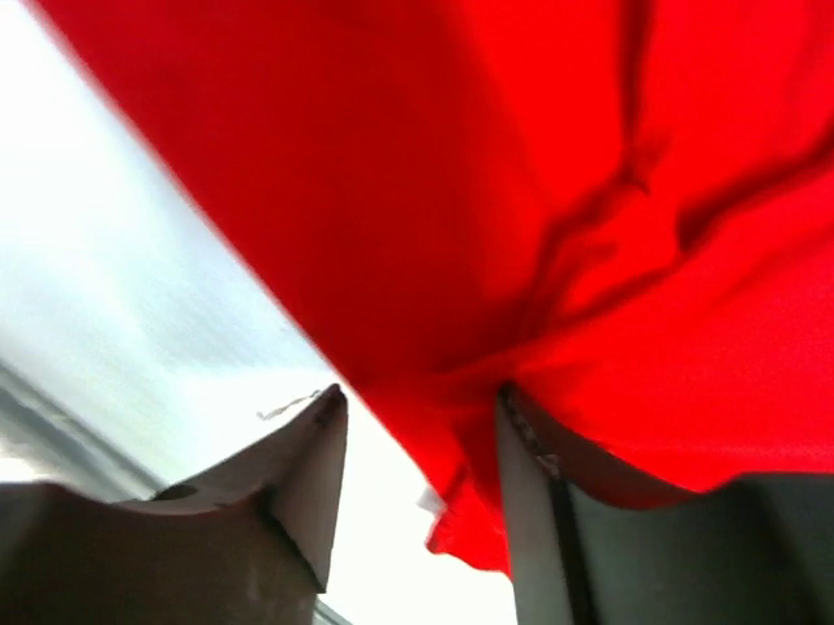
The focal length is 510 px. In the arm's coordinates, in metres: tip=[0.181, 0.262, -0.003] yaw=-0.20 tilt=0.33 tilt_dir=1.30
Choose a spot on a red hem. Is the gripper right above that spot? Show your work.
Red hem: at (469, 495)
Spot straight below the gripper: (416, 391)
Offset right in the image ≈ 0.018 m
Offset up in the image ≈ -0.042 m
Image right, in the arm's axes = (cos(yaw), sin(yaw)) = (cos(-0.20), sin(-0.20)) = (0.980, -0.199)
Image up, in the arm's axes = (-sin(yaw), cos(yaw)) = (0.199, 0.980)
Move = offset right × image right + offset up × image up = 0.018 × (0.980, -0.199) + (-0.042) × (0.199, 0.980) = (0.009, -0.045) m
Goal = tip + move = (0.181, 0.262) + (0.009, -0.045) = (0.190, 0.217) m
Length of the move = √(0.009² + (-0.045)²) = 0.046 m
Lined up (within 0.02 m)? 0.046 ≥ 0.02, so no
